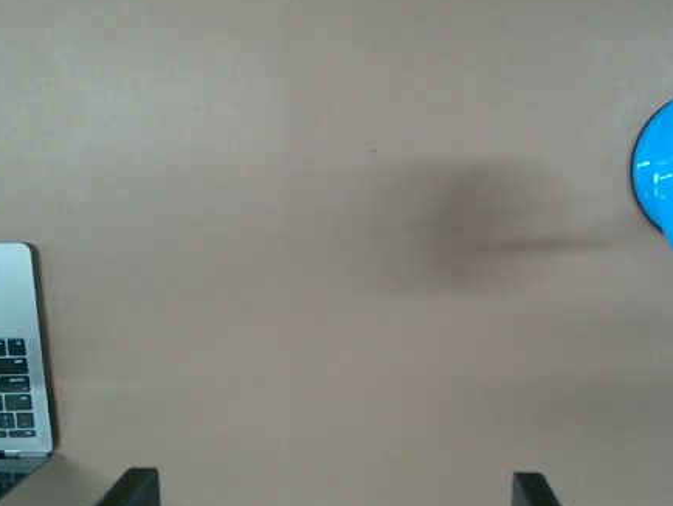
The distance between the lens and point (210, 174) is 57.3 centimeters.
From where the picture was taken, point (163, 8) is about 55.8 centimeters away.
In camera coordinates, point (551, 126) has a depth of 54.4 centimeters.
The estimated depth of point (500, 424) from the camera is 58.0 centimeters.
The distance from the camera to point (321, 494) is 60.2 centimeters.
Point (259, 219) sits 57.4 centimeters from the camera.
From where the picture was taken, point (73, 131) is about 57.8 centimeters away.
